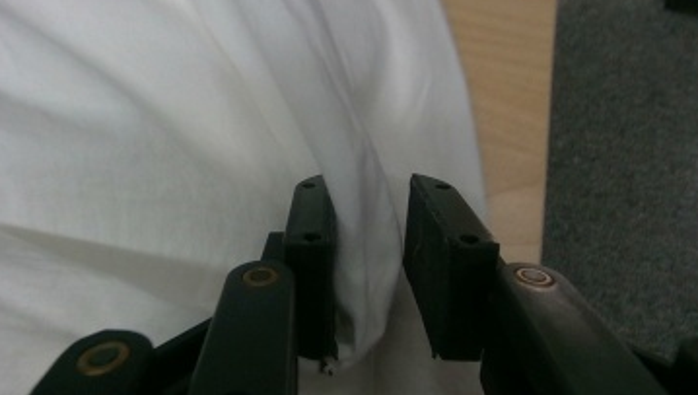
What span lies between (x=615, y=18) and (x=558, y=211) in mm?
547

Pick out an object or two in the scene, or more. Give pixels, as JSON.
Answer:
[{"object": "cloth", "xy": [366, 251]}]

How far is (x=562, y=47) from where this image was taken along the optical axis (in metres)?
1.006

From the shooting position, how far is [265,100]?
118mm

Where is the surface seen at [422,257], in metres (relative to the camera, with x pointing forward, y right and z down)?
(0.087, 0.015, 0.012)

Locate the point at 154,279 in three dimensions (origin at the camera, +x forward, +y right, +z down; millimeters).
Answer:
(100, -47, 20)

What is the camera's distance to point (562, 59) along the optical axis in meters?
0.995

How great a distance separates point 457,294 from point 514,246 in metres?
0.059

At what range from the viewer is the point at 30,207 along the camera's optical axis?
106mm

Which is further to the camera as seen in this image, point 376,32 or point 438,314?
point 376,32

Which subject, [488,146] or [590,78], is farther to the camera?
[590,78]

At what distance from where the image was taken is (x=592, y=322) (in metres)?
0.061

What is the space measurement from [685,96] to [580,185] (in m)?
0.358

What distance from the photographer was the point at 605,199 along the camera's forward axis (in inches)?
34.66

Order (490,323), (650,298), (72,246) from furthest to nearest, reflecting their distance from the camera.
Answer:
(650,298)
(72,246)
(490,323)

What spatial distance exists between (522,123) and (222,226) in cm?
9.9

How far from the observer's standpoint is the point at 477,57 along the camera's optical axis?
145 mm

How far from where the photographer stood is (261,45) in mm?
122
